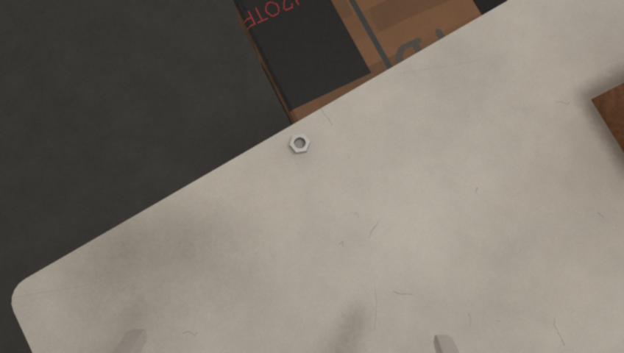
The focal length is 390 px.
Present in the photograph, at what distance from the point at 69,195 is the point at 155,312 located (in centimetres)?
78.7

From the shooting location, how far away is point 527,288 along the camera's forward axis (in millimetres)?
200

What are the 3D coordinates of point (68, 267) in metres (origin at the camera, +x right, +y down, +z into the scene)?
(-0.126, 0.047, 0.200)

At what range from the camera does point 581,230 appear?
0.205m

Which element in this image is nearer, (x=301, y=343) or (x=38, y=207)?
(x=301, y=343)

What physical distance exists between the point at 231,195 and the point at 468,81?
0.147 meters

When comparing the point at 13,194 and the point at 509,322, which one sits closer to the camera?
the point at 509,322

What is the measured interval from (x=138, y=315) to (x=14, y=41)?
1.008 m

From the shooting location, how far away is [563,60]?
8.72 inches

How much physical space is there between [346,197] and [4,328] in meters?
0.926

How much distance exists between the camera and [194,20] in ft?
3.004

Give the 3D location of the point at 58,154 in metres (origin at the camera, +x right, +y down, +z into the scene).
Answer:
(-0.562, -0.050, 0.858)

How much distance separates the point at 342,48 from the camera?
223 mm

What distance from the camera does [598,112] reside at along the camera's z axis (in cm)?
21.6

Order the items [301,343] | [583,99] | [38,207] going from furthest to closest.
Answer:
1. [38,207]
2. [583,99]
3. [301,343]

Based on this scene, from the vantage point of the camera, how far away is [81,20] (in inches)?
35.97

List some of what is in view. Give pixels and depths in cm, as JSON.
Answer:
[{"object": "nut", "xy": [299, 137], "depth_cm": 20.9}]

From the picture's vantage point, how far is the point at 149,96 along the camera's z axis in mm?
883
